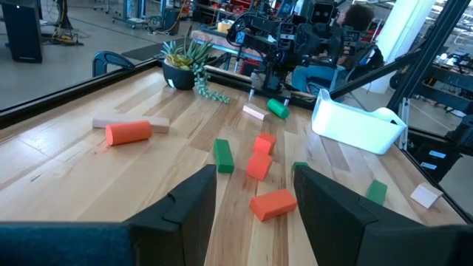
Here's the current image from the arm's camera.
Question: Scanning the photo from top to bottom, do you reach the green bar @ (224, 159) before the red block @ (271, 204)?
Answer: yes

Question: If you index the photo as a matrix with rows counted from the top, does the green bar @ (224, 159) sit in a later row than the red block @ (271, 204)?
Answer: no

